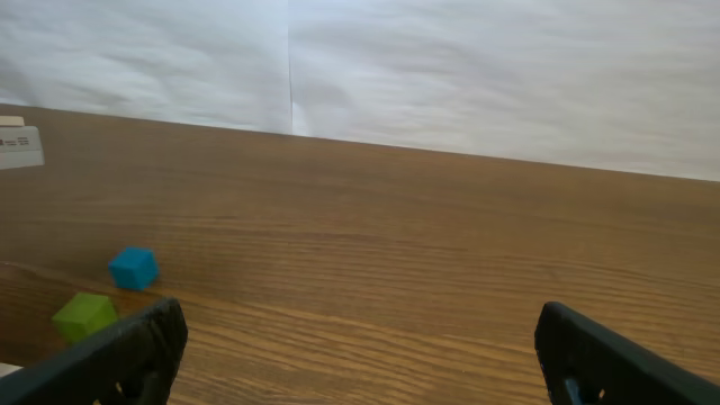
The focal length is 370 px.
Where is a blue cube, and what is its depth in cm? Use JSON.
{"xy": [133, 268], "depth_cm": 32.0}
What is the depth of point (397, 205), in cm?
47.7
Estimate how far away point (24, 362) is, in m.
0.27
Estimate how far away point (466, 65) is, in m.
0.55
